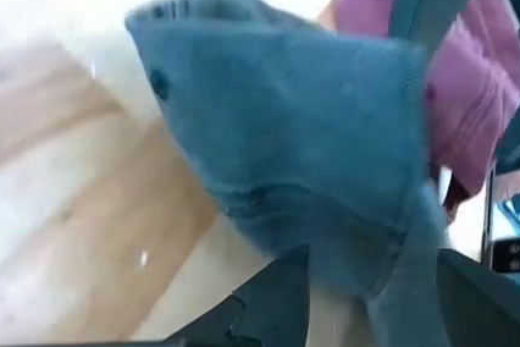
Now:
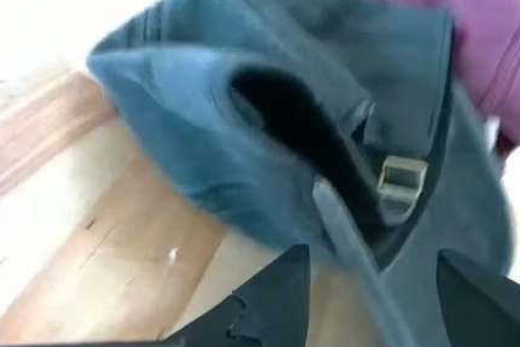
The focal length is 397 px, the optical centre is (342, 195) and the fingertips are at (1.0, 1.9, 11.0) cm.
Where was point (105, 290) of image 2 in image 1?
[68, 287]
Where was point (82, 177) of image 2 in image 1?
[62, 169]
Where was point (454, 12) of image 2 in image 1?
[428, 71]
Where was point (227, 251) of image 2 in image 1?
[197, 260]
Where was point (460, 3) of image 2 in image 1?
[434, 66]
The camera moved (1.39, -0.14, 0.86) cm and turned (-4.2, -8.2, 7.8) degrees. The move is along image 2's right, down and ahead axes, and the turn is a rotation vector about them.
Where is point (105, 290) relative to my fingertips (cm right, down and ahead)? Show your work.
In image 1: (68, 287)
Lens distortion: small
Corrected for the turn = (68, 287) rotated by (4.2, 8.2, -7.8) degrees = (159, 280)
Parallax in x = 159 − 105 = 54 px
Pixels from centre = 159 − 342 = -183 px
Depth = (focal length × move right − pixels from centre × move ahead) / parallax = (397 × 1.39 − (-183) × 0.86) / 54 = (551.83 − (-157.38)) / 54 = 709.21 / 54 = 13.1 cm
Right of the camera = (x − centre x) × depth / focal length = (105 − 342) × 13.1 / 397 = -7.8 cm
Down from the camera = (y − centre y) × depth / focal length = (290 − 195) × 13.1 / 397 = 3.1 cm
Offset = (right, down, depth) − fingertips = (-7.8, 3.1, 13.1) − (1.0, 1.9, 11.0) = (-8.8, 1.2, 2.1) cm
If I closed now, would that point be between the fingertips? no
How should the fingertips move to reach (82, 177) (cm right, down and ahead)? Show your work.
In image 1: (62, 169)
Lens distortion: small
Corrected for the turn = (62, 169) rotated by (4.2, 8.2, -7.8) degrees = (136, 175)
Parallax in x = 136 − 82 = 54 px
Pixels from centre = 136 − 342 = -206 px
Depth = (focal length × move right − pixels from centre × move ahead) / parallax = (397 × 1.39 − (-206) × 0.86) / 54 = (551.83 − (-177.16)) / 54 = 728.99 / 54 = 13.5 cm
Right of the camera ≈ -9.0 cm
Down from the camera ≈ -0.6 cm
Offset = (right, down, depth) − fingertips = (-9.0, -0.6, 13.5) − (1.0, 1.9, 11.0) = (-10.0, -2.5, 2.5) cm
If I closed now, would that point be between the fingertips? no
